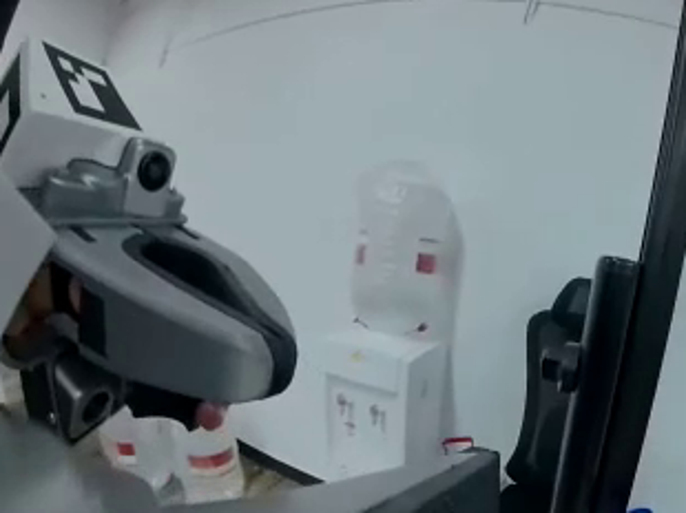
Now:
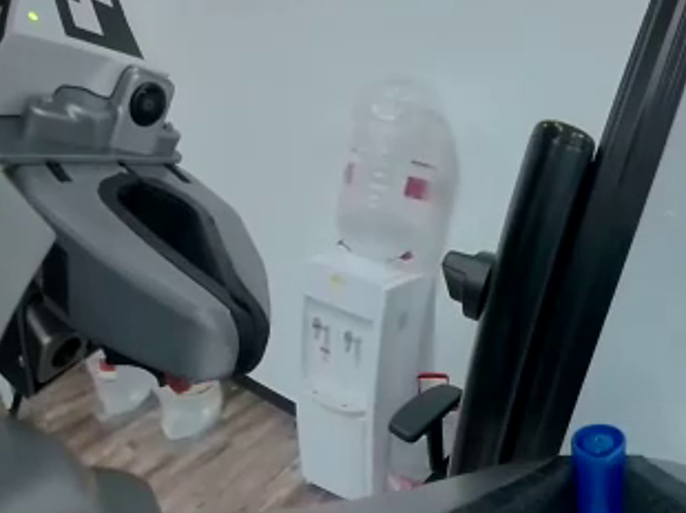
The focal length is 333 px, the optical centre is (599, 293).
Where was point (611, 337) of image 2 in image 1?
[662, 394]
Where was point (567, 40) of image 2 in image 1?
[549, 109]
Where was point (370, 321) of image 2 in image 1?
[394, 394]
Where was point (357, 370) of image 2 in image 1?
[384, 441]
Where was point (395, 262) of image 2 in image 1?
[412, 334]
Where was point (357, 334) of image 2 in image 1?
[382, 407]
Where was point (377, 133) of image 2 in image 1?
[384, 215]
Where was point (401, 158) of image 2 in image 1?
[409, 236]
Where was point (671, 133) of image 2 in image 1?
[685, 250]
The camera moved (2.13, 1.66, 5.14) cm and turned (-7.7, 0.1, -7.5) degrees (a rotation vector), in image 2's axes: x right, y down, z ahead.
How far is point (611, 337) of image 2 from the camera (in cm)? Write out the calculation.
In image 1: (662, 394)
Lens distortion: small
Without the rotation = (662, 394) rotated by (7.7, -0.1, 7.5) degrees = (649, 354)
Shift in x = 649 - 611 = 38 px
Pixels from centre = 649 - 599 = 50 px
Depth = (focal length × move right - pixels from centre × move ahead) / shift = (333 × 2.13 - 50 × 5.14) / 38 = (709.29 - 257) / 38 = 452.29 / 38 = 11.9 cm
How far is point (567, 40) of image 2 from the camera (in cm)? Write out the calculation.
In image 1: (549, 109)
Lens distortion: too large to triangulate
Estimated depth ≈ 94.2 cm
